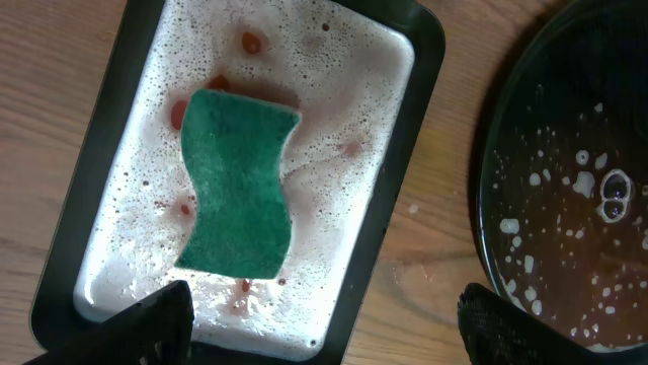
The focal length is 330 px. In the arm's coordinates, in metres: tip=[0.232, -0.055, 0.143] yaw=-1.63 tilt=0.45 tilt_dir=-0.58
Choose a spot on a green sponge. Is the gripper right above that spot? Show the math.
Green sponge: at (237, 127)
Going straight down, the gripper lands at: (278, 219)
Error right in the picture ≈ -0.027 m
Error up in the picture ≈ 0.061 m
Picture right, in the arm's axes = (cos(yaw), sin(yaw)) = (cos(-1.63), sin(-1.63)) = (-0.059, -0.998)
Picture up, in the arm's axes = (-sin(yaw), cos(yaw)) = (0.998, -0.059)
Move = error right × picture right + error up × picture up = -0.027 × (-0.059, -0.998) + 0.061 × (0.998, -0.059) = (0.062, 0.023) m
Target = tip + move = (0.232, -0.055) + (0.062, 0.023) = (0.294, -0.032) m
Distance to move = √(0.062² + 0.023²) = 0.066 m
Lined up (within 0.02 m)? 0.066 ≥ 0.02, so no
